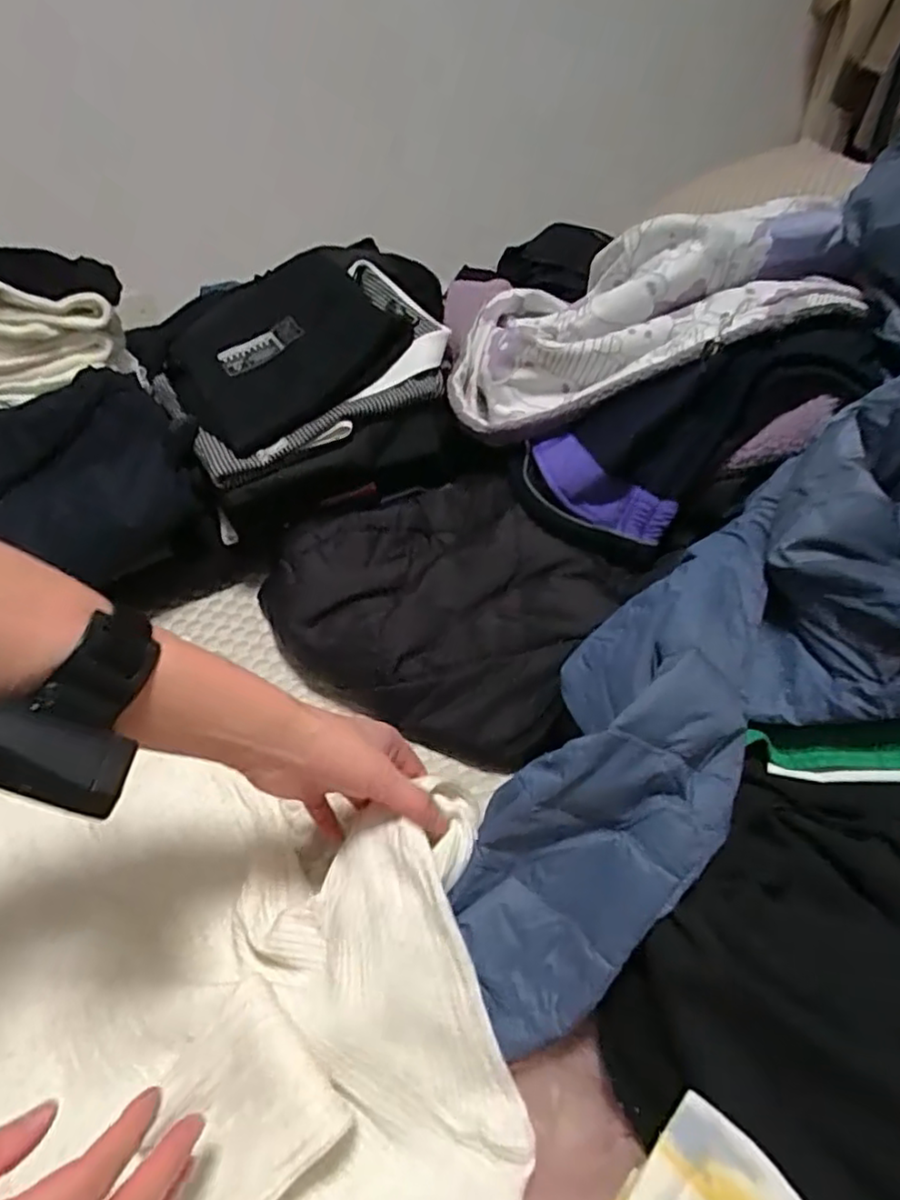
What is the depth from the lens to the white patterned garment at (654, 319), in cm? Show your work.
Opposite edges: (446, 386), (840, 236)
True size parallel to the image plane ≈ 37.9 cm
Size in pixels = √((840 − 446)² + (386 − 236)²) = 422 px
Focal length ≈ 660 px
Distance from the camera = focal length × true size / size in pixels = 660 × 37.9 / 422 = 59.3 cm
